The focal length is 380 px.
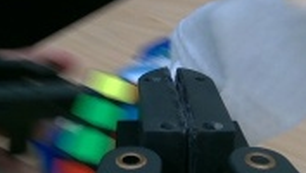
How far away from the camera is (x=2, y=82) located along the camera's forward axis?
19.0 centimetres

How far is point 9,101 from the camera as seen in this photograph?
177 millimetres

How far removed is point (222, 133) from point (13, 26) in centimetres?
110.5

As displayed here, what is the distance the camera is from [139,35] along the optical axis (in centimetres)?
50.5

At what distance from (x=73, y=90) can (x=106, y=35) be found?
0.342 m

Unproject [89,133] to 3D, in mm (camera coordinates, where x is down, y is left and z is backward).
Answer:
(19, 26, -154)

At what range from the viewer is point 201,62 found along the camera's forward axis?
0.152 meters

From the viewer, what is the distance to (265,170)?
68 millimetres

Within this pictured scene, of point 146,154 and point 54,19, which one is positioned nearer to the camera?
point 146,154

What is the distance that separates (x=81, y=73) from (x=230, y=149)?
39.3cm

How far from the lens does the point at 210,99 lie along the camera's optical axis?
0.295ft

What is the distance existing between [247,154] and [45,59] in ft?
0.512

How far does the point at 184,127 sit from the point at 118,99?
0.281 feet

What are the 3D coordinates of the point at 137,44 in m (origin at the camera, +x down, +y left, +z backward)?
(-0.055, 0.021, -0.487)

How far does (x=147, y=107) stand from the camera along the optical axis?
8.7cm

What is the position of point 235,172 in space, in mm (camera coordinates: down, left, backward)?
(15, -15, -68)

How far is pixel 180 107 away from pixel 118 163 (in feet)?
0.083

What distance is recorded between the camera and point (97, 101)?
16.1cm

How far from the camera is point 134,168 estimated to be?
0.068m
